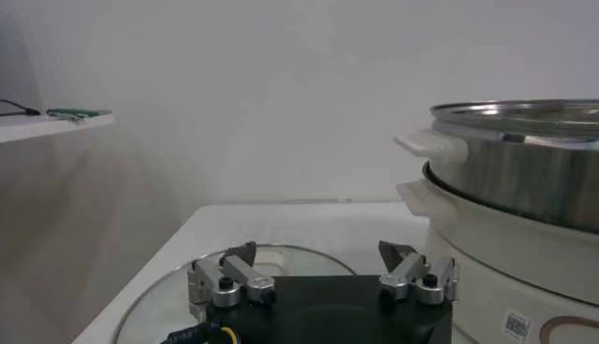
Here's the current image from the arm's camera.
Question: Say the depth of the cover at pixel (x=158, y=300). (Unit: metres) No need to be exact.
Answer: About 0.37 metres

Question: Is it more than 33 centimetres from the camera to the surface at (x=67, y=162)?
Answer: Yes

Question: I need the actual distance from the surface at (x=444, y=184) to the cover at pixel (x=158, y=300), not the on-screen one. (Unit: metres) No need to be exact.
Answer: About 0.35 metres

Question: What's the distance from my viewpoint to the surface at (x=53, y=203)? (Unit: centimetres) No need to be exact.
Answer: About 72 centimetres

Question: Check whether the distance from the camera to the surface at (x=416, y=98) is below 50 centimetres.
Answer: No

